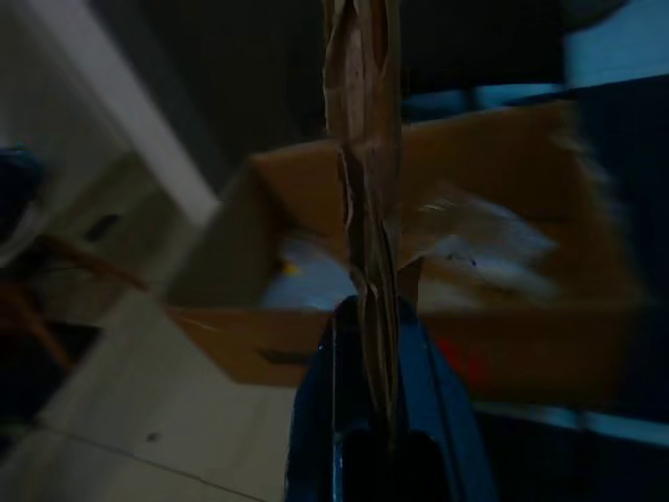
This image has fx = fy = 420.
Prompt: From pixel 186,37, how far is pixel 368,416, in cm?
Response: Close to 93.0 centimetres.

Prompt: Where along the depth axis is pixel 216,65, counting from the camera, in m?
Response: Estimated at 0.857 metres.

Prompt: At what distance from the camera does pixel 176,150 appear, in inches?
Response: About 39.0 inches.

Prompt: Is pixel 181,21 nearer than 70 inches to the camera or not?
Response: yes

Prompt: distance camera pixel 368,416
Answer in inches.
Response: Maybe 2.7 inches.

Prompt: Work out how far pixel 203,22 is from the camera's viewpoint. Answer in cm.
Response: Roughly 81.0 centimetres from the viewpoint.

